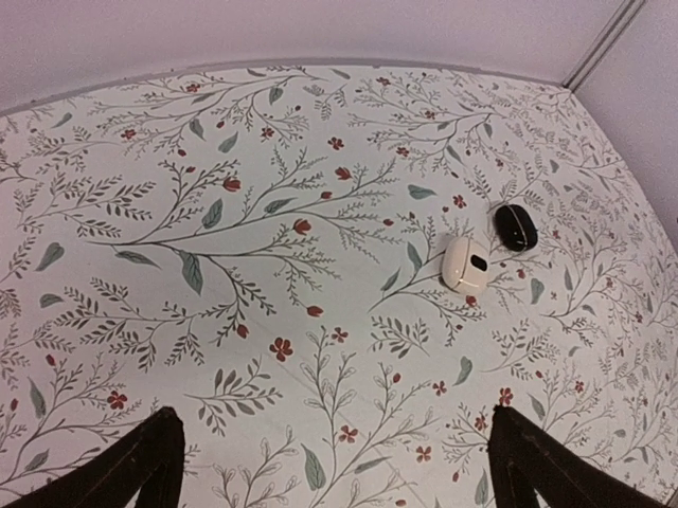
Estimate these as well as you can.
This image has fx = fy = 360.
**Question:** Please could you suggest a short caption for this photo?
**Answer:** Two small rounded objects on a floral surface

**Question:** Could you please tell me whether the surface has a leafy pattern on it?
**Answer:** Yes, it does.

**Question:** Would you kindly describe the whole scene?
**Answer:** A pale surface printed with leafy branches and small red flowers fills most of the view, with plain pale areas behind it. Two small rounded objects, one cream-pink with a dark patch and one black, rest close together toward the right. Two dark gripper fingers reach in from the bottom edge.

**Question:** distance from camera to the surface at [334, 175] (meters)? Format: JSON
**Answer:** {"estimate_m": 0.340}

